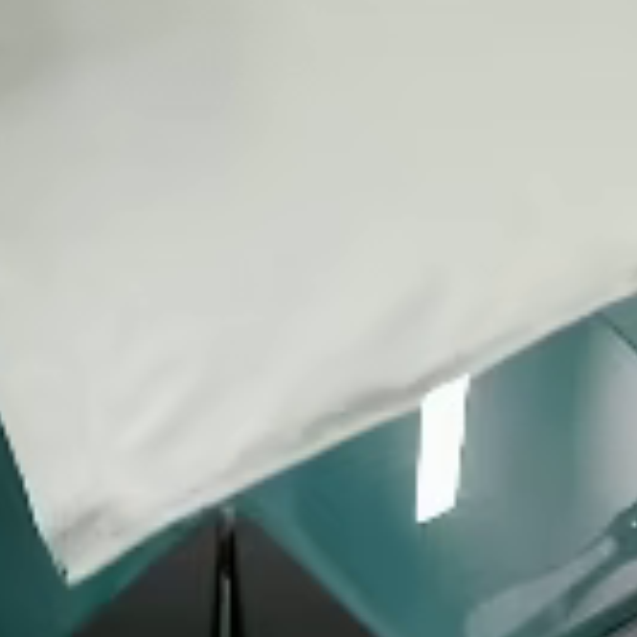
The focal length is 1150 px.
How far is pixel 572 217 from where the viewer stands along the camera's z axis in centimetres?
35.8

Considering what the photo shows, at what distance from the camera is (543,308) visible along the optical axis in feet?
1.233

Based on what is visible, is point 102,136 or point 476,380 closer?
point 102,136

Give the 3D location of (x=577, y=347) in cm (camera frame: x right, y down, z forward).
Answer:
(8.8, 1.0, 40.0)

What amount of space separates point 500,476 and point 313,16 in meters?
0.214

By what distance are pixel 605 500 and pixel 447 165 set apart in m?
0.217

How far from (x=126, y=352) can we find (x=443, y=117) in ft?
0.332

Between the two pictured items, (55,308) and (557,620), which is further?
(557,620)

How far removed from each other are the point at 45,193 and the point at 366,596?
22.7cm

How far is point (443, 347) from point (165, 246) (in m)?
0.115

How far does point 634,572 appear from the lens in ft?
1.756

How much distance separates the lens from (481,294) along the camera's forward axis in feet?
1.158

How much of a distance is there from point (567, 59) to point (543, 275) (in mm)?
74

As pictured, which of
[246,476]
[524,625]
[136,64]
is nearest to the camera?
[136,64]

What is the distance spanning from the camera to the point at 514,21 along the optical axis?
299 mm

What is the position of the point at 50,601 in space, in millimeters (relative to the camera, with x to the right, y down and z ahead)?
(-77, 81, 324)

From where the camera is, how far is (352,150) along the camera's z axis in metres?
0.290

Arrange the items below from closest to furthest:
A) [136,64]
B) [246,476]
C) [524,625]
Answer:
[136,64] → [246,476] → [524,625]

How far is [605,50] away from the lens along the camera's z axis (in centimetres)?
32.4

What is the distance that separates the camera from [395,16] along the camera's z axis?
275 millimetres

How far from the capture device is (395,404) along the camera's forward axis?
360 mm

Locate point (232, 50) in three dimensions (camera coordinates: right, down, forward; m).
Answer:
(-0.019, -0.059, 0.254)

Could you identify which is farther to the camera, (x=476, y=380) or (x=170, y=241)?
(x=476, y=380)
